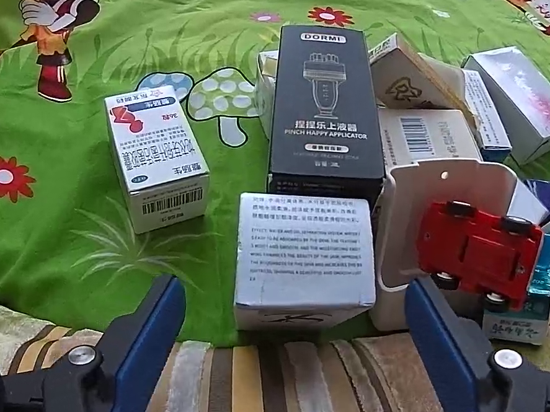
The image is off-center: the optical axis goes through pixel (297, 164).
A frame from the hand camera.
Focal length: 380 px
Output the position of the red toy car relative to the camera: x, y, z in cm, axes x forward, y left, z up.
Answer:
(14.3, -7.2, -2.9)
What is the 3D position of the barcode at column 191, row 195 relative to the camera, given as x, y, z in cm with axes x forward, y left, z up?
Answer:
(18.2, 4.9, -0.9)
